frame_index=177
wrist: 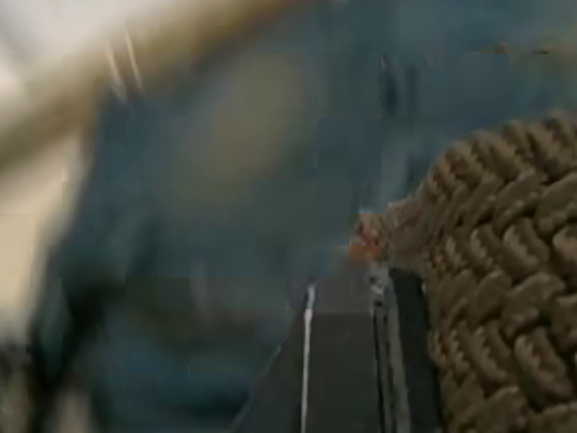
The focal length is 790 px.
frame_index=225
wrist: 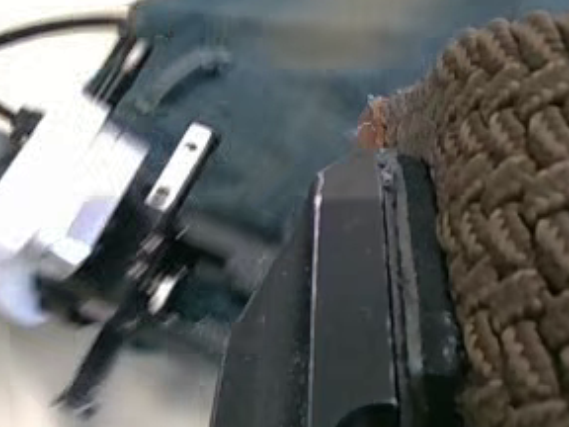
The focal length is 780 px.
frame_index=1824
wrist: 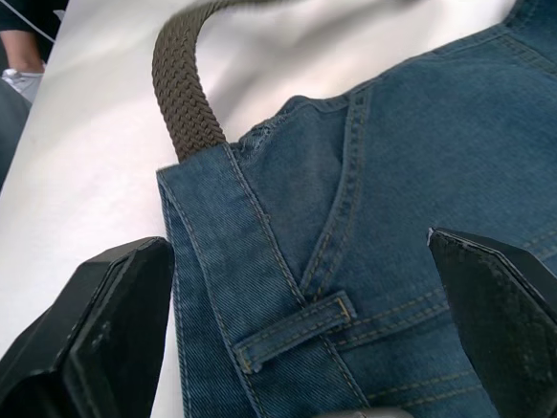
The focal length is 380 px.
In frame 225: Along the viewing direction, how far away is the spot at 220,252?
29.1 centimetres

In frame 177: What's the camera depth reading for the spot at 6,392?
24.6 centimetres

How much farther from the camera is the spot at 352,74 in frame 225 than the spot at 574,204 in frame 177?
33.8 centimetres

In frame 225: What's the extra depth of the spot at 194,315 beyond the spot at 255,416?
23.2 centimetres

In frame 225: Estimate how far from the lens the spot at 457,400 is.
6.2 centimetres

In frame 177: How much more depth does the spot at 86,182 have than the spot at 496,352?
57.4 centimetres

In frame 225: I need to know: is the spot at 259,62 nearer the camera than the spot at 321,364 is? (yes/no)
No

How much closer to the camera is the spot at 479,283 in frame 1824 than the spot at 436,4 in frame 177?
46.8 centimetres

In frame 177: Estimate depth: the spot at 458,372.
6.4 centimetres

